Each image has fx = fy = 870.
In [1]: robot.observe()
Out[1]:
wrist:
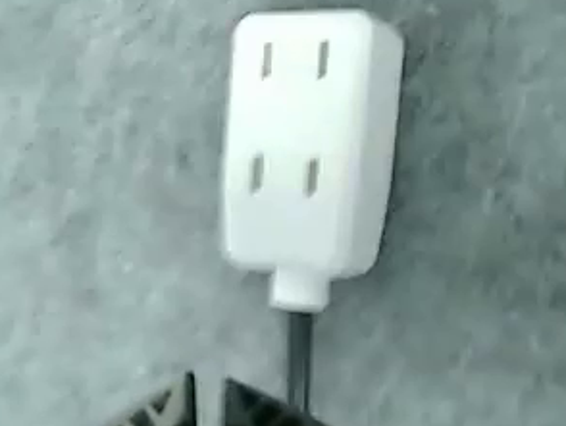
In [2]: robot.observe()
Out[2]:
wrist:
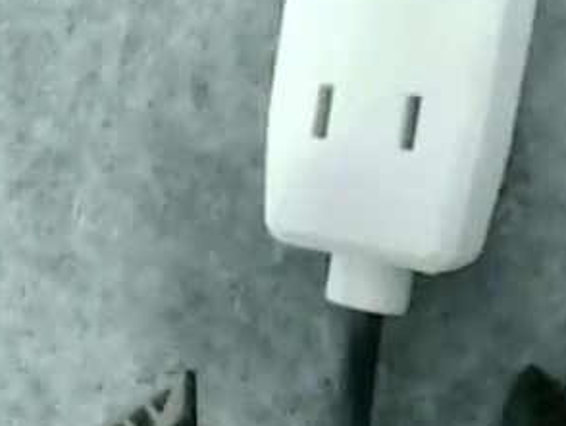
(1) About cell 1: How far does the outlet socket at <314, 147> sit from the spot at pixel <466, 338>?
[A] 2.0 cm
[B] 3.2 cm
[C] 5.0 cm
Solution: C
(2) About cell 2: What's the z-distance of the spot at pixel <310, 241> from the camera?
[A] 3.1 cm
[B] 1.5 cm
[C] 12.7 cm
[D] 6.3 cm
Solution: C
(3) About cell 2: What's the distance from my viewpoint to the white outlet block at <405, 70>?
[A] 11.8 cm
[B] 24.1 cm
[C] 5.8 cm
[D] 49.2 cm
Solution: A
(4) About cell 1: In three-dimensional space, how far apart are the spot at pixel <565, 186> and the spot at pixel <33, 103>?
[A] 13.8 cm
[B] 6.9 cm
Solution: A
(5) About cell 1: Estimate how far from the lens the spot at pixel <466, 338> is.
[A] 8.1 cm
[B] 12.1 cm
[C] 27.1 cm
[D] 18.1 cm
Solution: D
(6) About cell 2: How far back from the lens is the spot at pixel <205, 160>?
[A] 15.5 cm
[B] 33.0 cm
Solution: A
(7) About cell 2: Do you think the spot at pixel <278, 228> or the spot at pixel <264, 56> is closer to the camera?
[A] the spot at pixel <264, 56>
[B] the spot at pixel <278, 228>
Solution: B
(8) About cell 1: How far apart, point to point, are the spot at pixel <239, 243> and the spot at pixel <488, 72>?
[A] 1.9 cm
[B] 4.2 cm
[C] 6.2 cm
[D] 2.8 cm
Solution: C
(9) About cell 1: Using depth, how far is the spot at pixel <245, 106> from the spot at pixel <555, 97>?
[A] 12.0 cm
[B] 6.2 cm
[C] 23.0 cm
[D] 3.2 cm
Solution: B
